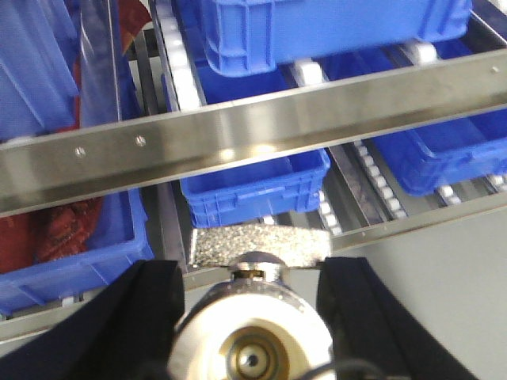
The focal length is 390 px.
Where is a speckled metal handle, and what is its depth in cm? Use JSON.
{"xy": [258, 245], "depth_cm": 13.1}
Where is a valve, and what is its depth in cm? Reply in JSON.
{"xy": [251, 336], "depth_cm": 10.3}
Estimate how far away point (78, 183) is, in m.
0.43
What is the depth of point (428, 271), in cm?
111.3
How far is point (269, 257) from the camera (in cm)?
12.3
